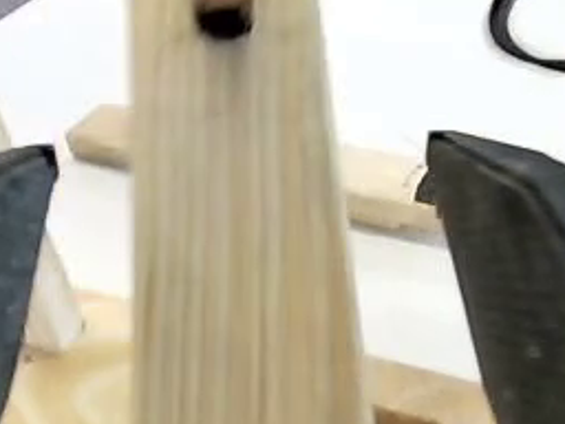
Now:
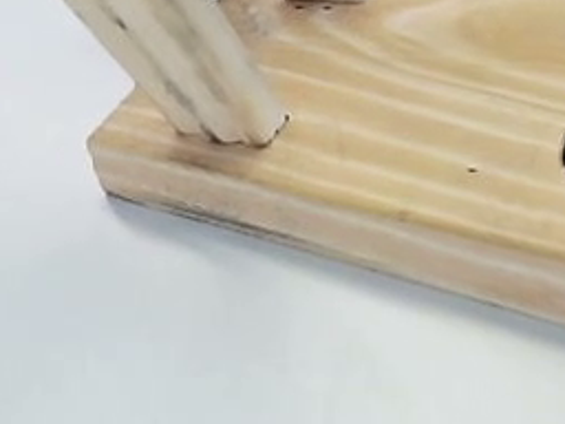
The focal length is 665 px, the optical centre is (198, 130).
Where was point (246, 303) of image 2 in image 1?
out of view
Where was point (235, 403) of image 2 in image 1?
out of view
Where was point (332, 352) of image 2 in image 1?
out of view
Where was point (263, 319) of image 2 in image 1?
out of view
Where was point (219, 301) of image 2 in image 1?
out of view
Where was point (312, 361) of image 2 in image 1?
out of view
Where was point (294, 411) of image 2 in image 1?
out of view
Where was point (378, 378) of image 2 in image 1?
out of view
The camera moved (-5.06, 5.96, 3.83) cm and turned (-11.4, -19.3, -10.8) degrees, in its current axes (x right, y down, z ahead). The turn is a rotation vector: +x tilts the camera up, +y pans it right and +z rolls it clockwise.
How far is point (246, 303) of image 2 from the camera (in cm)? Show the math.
In image 1: out of view, so can't triangulate
Depth ≈ 21.0 cm
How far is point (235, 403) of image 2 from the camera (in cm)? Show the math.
In image 1: out of view, so can't triangulate
Depth ≈ 18.7 cm
